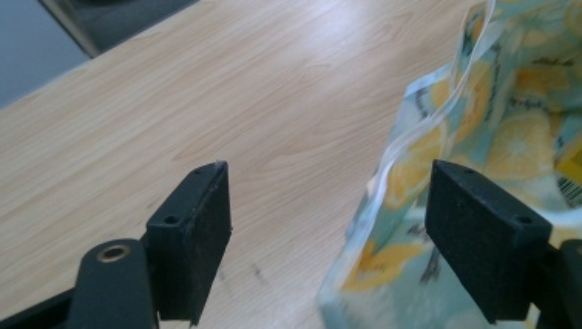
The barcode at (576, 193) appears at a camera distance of 7.4 in.
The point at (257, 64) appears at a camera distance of 12.4 in.
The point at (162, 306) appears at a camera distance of 2.9 in.
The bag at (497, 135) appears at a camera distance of 8.6 in.
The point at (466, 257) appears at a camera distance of 3.2 in.
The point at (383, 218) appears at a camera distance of 5.1 in.
